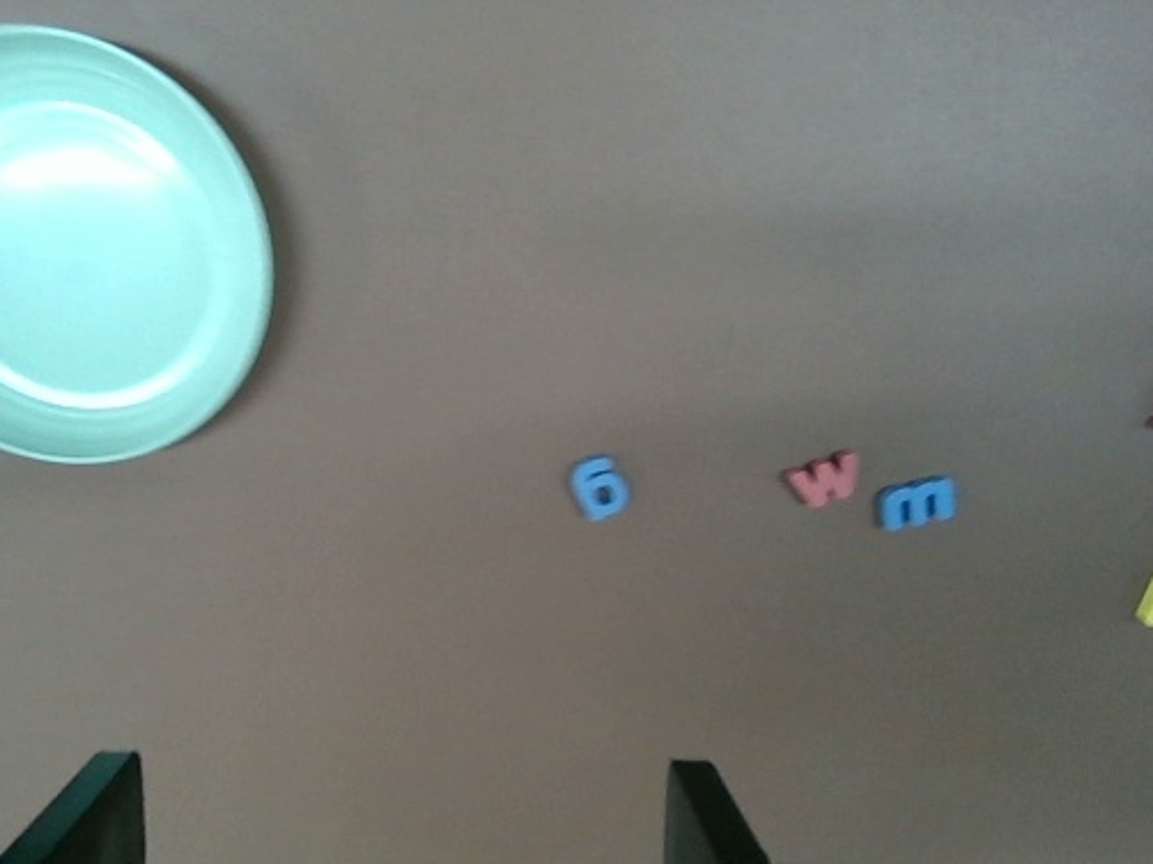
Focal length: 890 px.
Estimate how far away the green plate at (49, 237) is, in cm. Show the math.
Real size: about 19.7 cm
Opposite edges: (49, 28), (49, 458)
Size in the image = 458 - 28 = 430 px
Distance from the camera = focal length * real size / size in the image = 890 * 19.7 / 430 = 40.8 cm
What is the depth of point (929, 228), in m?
0.440
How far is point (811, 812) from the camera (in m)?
0.554
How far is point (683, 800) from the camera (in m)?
0.138
